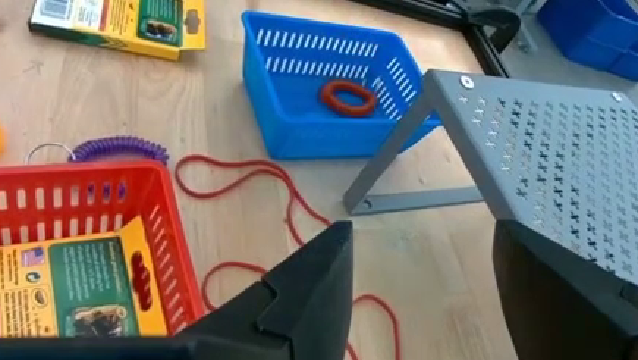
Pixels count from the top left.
Increasing the gripper's distance from the red basket seen at (x=44, y=209) requires a lateral move to the right.
The sideways direction that takes the gripper toward the yellow packet seen at (x=52, y=276) is left.
the on-screen vertical direction for getting the yellow packet seen at (x=52, y=276) to the red basket seen at (x=44, y=209) is up
